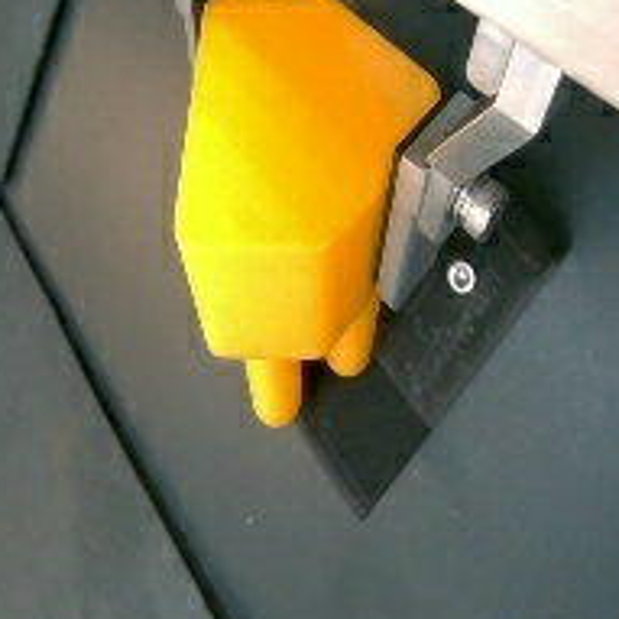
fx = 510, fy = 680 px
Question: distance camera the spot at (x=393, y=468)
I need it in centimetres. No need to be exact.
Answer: 21 cm

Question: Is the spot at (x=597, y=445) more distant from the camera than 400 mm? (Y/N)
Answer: N

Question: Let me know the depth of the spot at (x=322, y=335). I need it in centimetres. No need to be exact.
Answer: 13 cm

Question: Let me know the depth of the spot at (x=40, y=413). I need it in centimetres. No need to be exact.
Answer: 31 cm

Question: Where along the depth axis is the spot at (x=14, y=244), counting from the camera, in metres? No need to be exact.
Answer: 0.35 m

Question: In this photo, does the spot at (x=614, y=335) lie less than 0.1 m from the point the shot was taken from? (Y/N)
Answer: N

